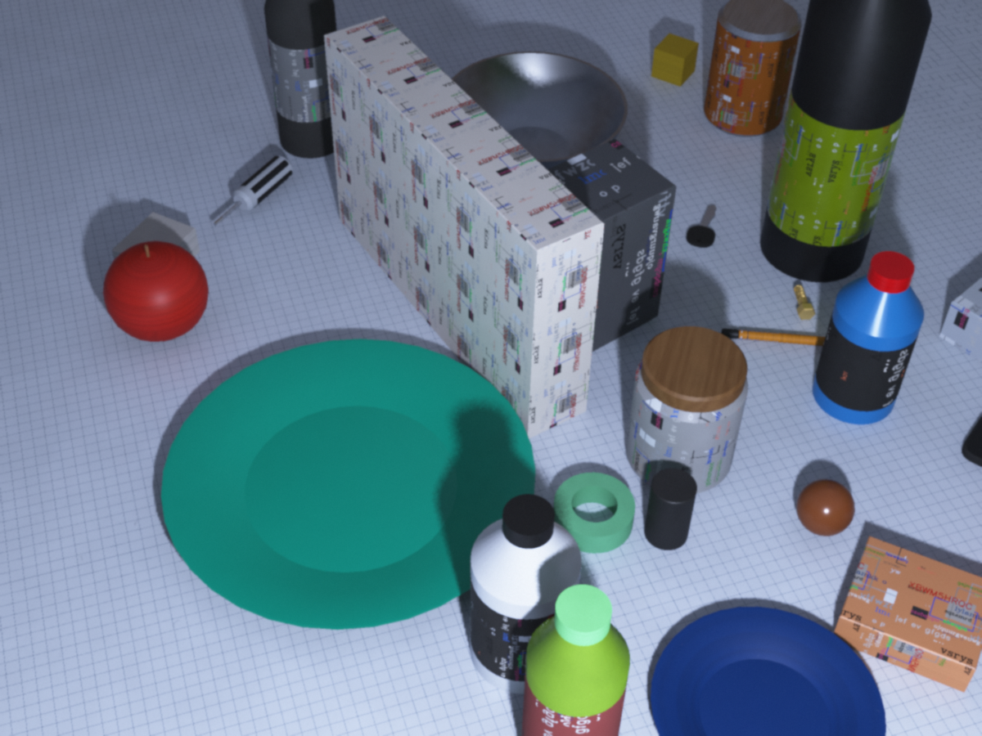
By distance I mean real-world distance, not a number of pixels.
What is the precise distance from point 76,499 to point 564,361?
0.36 metres

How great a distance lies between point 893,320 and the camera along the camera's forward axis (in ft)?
3.13

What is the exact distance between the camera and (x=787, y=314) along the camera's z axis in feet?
3.62

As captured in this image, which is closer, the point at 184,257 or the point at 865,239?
the point at 184,257

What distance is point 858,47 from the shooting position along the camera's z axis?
0.97 meters

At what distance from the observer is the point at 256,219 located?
117.6 centimetres

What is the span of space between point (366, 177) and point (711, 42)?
1.543 feet

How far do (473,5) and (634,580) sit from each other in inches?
28.69

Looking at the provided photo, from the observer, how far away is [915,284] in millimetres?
1131

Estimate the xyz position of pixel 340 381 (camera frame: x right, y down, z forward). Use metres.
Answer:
(-0.115, 0.010, 1.032)

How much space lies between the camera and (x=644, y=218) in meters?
1.00

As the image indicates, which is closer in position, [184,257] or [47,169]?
[184,257]

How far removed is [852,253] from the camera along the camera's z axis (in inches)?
43.89

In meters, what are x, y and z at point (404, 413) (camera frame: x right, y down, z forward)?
(-0.065, 0.034, 1.018)

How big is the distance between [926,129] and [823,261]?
0.26m

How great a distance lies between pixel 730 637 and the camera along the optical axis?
87.9 centimetres

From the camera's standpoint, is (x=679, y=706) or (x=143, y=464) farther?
(x=143, y=464)
